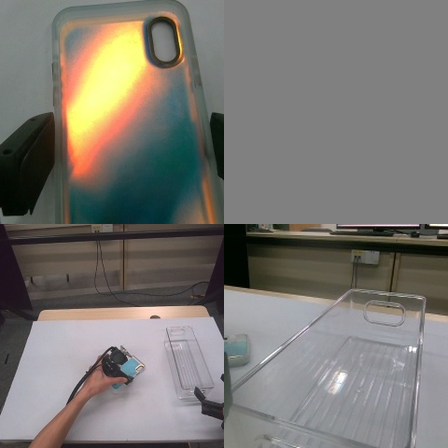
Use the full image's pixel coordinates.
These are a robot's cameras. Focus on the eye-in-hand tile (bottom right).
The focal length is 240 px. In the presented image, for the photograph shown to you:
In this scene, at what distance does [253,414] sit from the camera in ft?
0.38

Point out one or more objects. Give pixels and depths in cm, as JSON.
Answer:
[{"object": "empty tray", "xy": [356, 377], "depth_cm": 27.1}]

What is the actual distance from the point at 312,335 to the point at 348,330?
0.429 ft

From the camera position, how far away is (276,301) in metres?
0.51

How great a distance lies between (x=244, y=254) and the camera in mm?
1398

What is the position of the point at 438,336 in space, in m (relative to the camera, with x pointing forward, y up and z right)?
(0.379, 0.000, 0.159)

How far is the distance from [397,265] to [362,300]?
123.4 centimetres

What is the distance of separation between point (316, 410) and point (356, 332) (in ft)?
0.53

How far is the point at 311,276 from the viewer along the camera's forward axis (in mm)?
1630

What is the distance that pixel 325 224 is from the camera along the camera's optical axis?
2.51 meters

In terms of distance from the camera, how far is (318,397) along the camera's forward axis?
0.782 ft

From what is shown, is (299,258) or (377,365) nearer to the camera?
(377,365)

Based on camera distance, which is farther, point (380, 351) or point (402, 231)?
point (402, 231)

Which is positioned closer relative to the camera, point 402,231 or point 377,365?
point 377,365

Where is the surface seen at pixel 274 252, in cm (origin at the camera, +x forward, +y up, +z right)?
(164.6, 57.6, -42.6)

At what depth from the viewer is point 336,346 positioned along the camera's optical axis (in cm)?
31.1

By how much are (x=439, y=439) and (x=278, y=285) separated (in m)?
1.68

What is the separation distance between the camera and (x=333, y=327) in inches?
11.15
